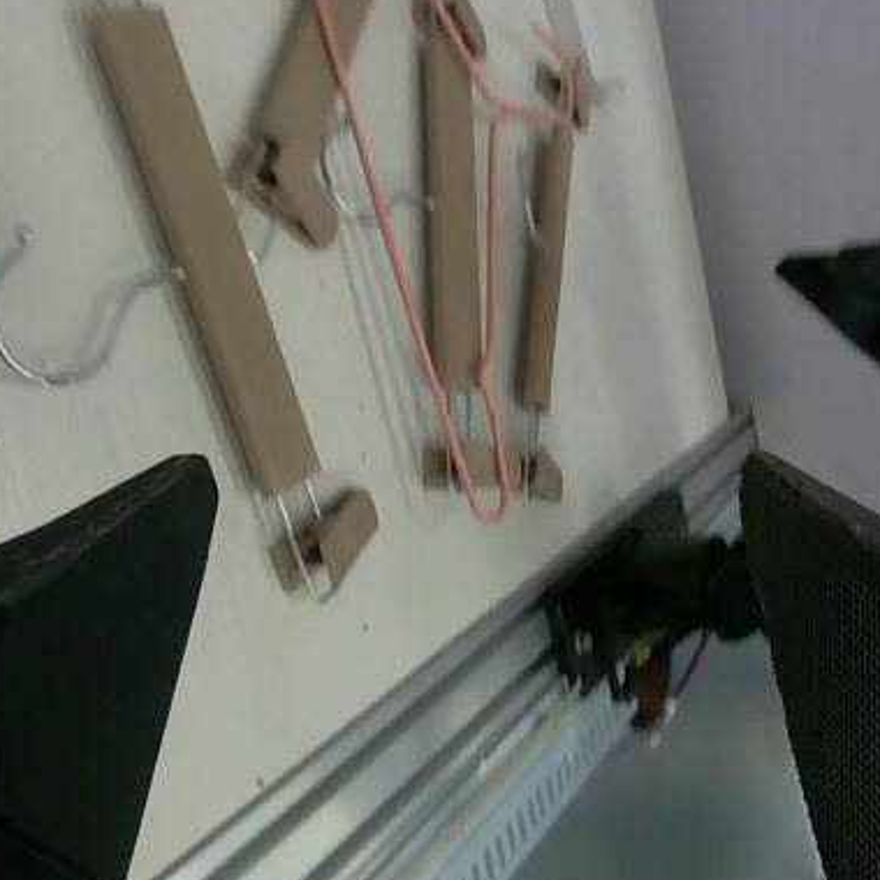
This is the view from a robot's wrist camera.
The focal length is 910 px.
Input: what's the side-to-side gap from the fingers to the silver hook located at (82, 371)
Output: 13.0 cm to the left
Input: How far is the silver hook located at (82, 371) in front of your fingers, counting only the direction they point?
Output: About 11.0 cm
